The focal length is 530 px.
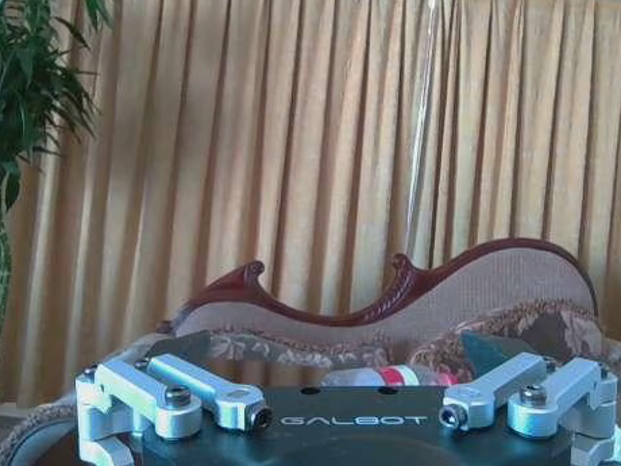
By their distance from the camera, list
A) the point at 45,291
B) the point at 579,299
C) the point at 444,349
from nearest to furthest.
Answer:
the point at 444,349 → the point at 579,299 → the point at 45,291

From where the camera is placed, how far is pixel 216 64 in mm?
2546

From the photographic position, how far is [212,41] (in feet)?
8.34

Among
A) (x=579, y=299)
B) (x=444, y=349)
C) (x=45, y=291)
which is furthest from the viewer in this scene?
(x=45, y=291)

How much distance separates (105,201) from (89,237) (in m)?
0.18

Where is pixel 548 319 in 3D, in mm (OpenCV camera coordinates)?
(811, 293, 1814)

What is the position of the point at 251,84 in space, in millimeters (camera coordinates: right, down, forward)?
(-284, -721, 2557)

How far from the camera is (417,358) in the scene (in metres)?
1.80

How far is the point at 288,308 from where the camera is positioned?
6.714 feet

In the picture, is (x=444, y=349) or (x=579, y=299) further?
(x=579, y=299)

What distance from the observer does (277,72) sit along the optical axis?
256.1 cm

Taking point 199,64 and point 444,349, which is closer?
point 444,349

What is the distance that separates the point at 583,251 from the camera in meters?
2.65

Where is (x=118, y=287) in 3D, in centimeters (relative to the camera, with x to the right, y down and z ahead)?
(-91.9, 25.7, 254.7)

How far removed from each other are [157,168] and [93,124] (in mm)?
358

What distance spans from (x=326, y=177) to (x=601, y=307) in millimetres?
1527

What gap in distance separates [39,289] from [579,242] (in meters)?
2.63

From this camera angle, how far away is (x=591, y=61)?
105.23 inches

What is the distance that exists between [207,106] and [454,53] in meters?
1.25

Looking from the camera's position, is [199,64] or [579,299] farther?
[199,64]

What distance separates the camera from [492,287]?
202.0cm

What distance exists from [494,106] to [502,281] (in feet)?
3.46

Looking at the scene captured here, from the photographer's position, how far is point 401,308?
2.06m
